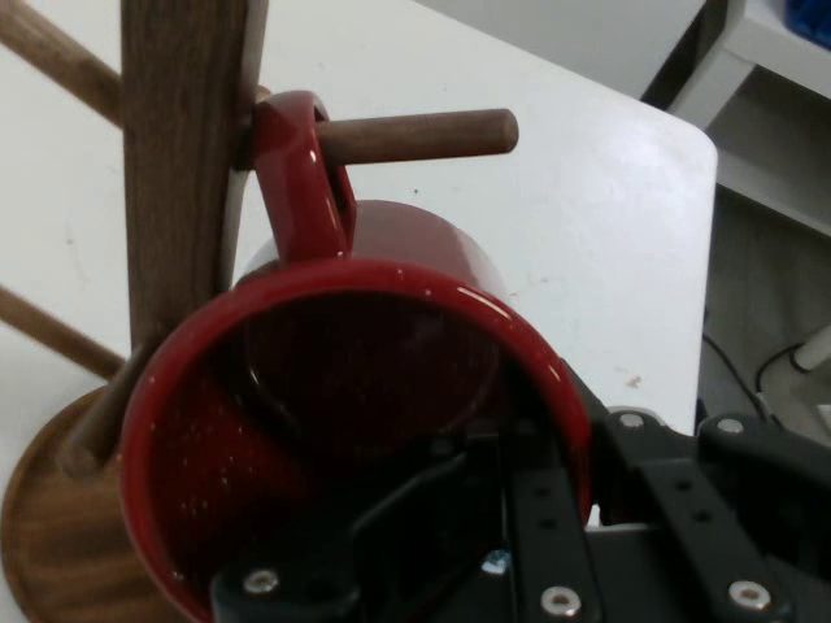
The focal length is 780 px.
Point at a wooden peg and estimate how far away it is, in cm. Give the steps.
Position in the image: (412, 134)
Endpoints: (321, 144), (518, 130)
Size in the image = sqrt((518 - 321)**2 + (144 - 130)**2) = 197 px
True size ~ 4.0 cm
Distance = focal length * true size / size in the image = 780 * 4.0 / 197 = 15.8 cm
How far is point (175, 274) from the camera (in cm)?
16.7
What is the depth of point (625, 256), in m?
0.556
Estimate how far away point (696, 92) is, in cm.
103.7
